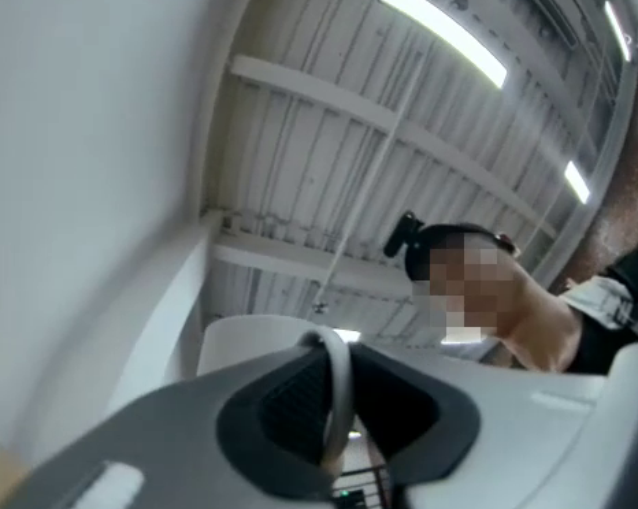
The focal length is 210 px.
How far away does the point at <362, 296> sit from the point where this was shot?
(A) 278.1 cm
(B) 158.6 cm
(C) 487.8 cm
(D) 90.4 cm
(A) 278.1 cm
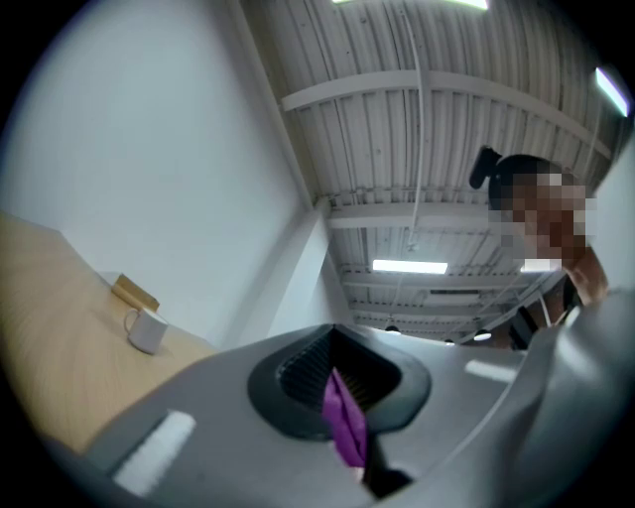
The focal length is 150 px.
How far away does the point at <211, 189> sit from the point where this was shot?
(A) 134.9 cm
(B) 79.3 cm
(B) 79.3 cm
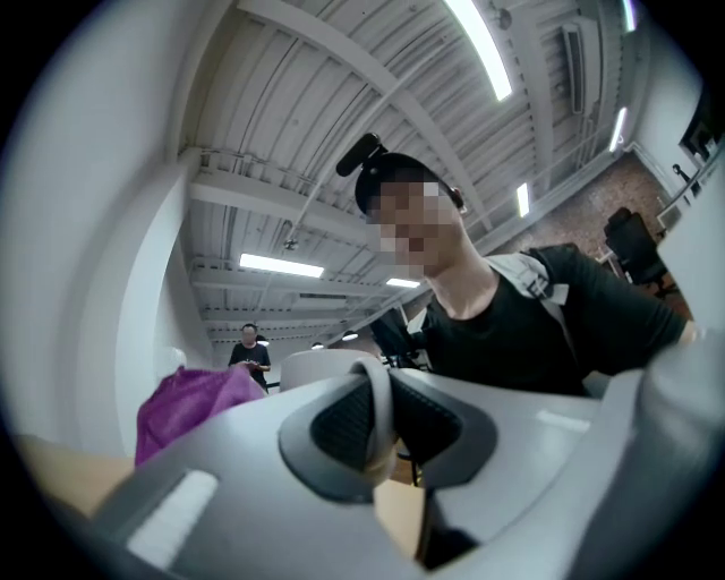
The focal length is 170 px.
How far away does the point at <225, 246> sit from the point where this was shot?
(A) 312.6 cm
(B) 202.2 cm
(B) 202.2 cm
